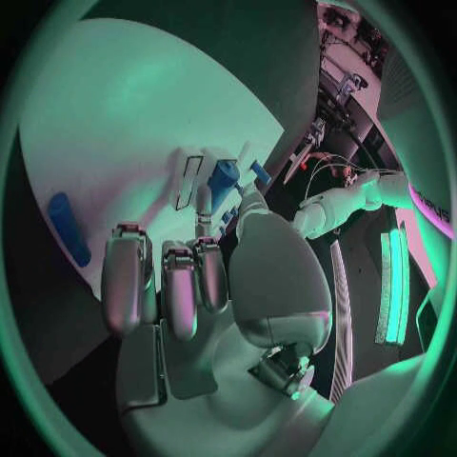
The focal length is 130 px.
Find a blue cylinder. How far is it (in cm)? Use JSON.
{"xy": [226, 173], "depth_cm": 12.7}
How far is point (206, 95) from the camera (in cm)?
8.3
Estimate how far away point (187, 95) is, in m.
0.073
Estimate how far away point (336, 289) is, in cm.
167.1
